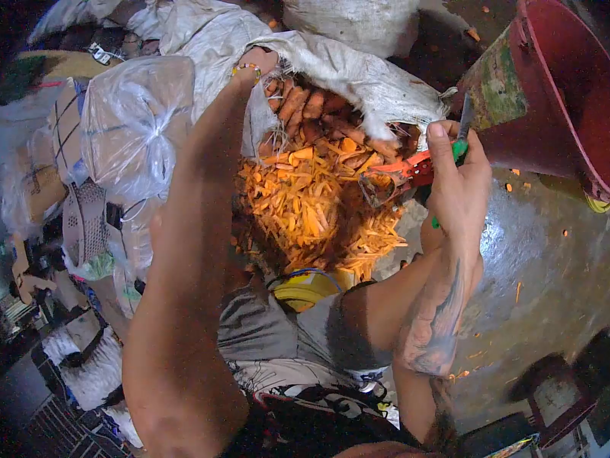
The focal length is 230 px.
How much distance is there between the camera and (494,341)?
733mm

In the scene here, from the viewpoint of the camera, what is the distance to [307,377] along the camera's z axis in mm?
372

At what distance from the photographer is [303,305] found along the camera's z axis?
560mm

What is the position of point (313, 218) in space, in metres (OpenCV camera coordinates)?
(0.020, -0.026, 0.583)

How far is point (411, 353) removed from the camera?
272 mm

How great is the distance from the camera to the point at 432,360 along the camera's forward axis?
255 mm

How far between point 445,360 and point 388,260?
541 millimetres

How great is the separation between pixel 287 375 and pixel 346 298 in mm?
206

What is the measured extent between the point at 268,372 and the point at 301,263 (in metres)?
0.375

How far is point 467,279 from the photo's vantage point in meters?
0.211

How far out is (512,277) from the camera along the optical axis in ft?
2.152

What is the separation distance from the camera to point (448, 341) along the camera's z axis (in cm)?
24.4

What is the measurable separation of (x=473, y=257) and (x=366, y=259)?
55.2cm

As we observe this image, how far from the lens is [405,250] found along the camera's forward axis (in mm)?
781

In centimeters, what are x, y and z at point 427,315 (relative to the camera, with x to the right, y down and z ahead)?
(15.5, 11.0, 25.4)

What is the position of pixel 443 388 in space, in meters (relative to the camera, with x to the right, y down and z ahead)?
(0.196, 0.230, 0.234)
